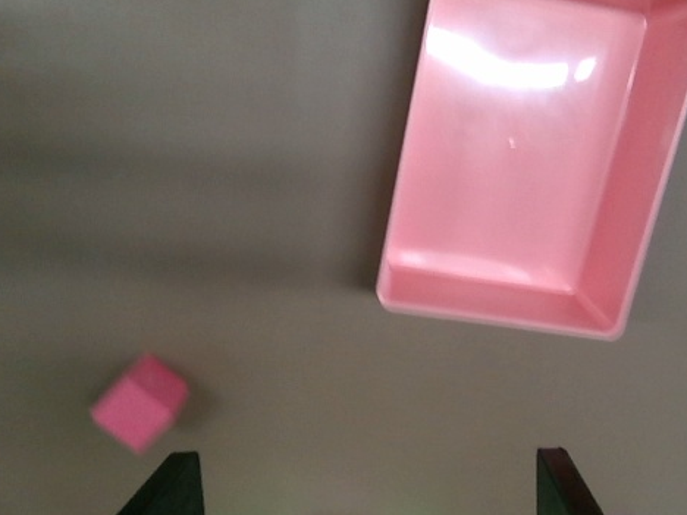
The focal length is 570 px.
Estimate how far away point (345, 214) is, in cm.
59.9
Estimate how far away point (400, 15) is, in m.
0.55
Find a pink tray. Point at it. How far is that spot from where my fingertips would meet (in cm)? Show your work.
Where the fingertips would meet: pixel (369, 456), depth ≈ 16.4 cm
Pink tray: pixel (558, 68), depth ≈ 57.2 cm
Ahead = object depth - fingertip depth = 57.2 - 16.4 = 40.8 cm
Right of the fingertips ≈ 16.4 cm
Down from the fingertips ≈ -24.4 cm
Total distance = sqrt(ahead^2 + right^2 + down^2) = sqrt(40.8^2 + 16.4^2 + (-24.4)^2) = 50.3 cm
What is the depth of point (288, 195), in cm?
58.8
